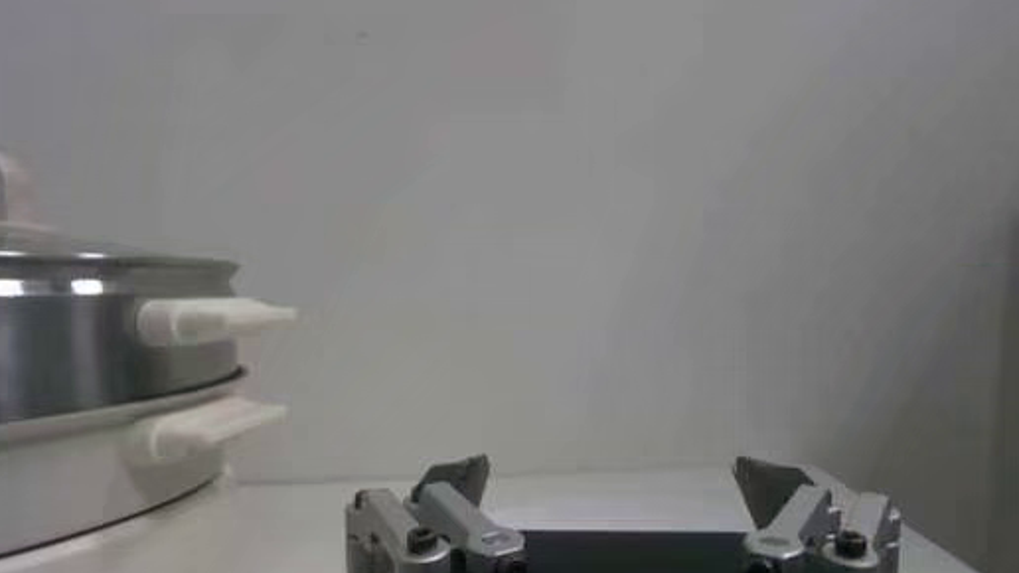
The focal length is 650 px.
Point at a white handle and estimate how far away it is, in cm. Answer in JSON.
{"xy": [178, 323], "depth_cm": 32.2}
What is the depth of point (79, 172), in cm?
65.5
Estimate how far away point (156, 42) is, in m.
0.65
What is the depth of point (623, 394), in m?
0.72
